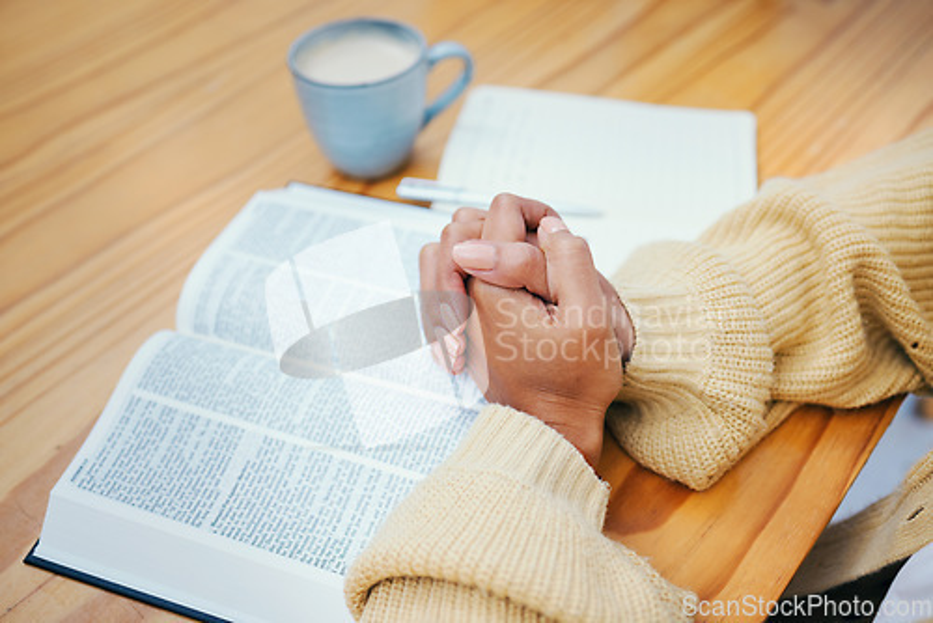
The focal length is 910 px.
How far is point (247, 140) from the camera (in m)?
0.690
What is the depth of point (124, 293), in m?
0.588
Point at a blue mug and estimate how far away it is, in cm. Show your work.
Location: (370, 99)
Opposite edges: (305, 116), (471, 60)
Size in pixels = sqrt((471 - 305)^2 + (116 - 60)^2) = 175 px
Physical size: about 11.7 cm
Depth = focal length * physical size / size in pixels = 910 * 11.7 / 175 = 60.8 cm
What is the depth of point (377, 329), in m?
0.540
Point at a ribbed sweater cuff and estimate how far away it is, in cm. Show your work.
Location: (532, 459)
Opposite edges: (473, 428), (607, 500)
Size in pixels = sqrt((607 - 473)^2 + (500 - 428)^2) = 152 px
Physical size: about 7.5 cm
Depth = focal length * physical size / size in pixels = 910 * 7.5 / 152 = 44.9 cm
